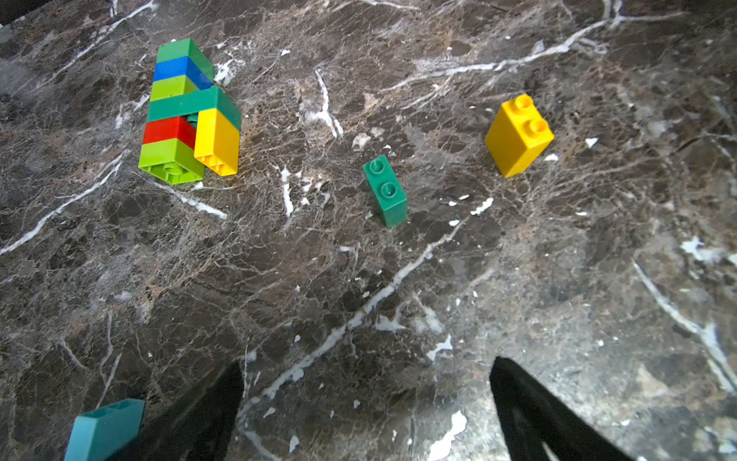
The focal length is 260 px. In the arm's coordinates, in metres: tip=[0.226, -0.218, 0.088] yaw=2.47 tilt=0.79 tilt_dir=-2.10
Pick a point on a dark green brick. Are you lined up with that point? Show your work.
Dark green brick: at (387, 189)
Spot straight below the gripper: (378, 345)
Offset right in the picture ≈ 0.010 m
Offset up in the picture ≈ 0.084 m
Picture right, in the arm's axes = (cos(yaw), sin(yaw)) = (cos(2.47), sin(2.47)) = (-0.783, 0.622)
Picture up, in the arm's axes = (-sin(yaw), cos(yaw)) = (-0.622, -0.783)
Move = offset right × picture right + offset up × picture up = 0.010 × (-0.783, 0.622) + 0.084 × (-0.622, -0.783) = (-0.060, -0.060) m
New position = tip + move = (0.226, -0.218) + (-0.060, -0.060) = (0.166, -0.278) m
Length of the move = √((-0.060)² + (-0.060)²) = 0.085 m
Lined up (within 0.02 m)? 0.085 ≥ 0.02, so no
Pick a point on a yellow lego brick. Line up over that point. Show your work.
Yellow lego brick: at (520, 135)
Spot straight below the gripper: (378, 345)
Offset right in the picture ≈ 0.089 m
Offset up in the picture ≈ 0.110 m
Picture right, in the arm's axes = (cos(yaw), sin(yaw)) = (cos(2.47), sin(2.47)) = (-0.783, 0.622)
Picture up, in the arm's axes = (-sin(yaw), cos(yaw)) = (-0.622, -0.783)
Move = offset right × picture right + offset up × picture up = 0.089 × (-0.783, 0.622) + 0.110 × (-0.622, -0.783) = (-0.138, -0.031) m
New position = tip + move = (0.226, -0.218) + (-0.138, -0.031) = (0.088, -0.249) m
Length of the move = √((-0.138)² + (-0.031)²) = 0.141 m
Lined up to begin with (within 0.02 m)? 0.141 ≥ 0.02, so no
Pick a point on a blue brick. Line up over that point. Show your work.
Blue brick: at (180, 66)
Spot straight below the gripper: (378, 345)
Offset right in the picture ≈ -0.161 m
Offset up in the picture ≈ 0.206 m
Picture right, in the arm's axes = (cos(yaw), sin(yaw)) = (cos(2.47), sin(2.47)) = (-0.783, 0.622)
Picture up, in the arm's axes = (-sin(yaw), cos(yaw)) = (-0.622, -0.783)
Move = offset right × picture right + offset up × picture up = -0.161 × (-0.783, 0.622) + 0.206 × (-0.622, -0.783) = (-0.002, -0.261) m
New position = tip + move = (0.226, -0.218) + (-0.002, -0.261) = (0.224, -0.479) m
Length of the move = √((-0.002)² + (-0.261)²) = 0.261 m
Lined up to begin with (within 0.02 m)? 0.261 ≥ 0.02, so no
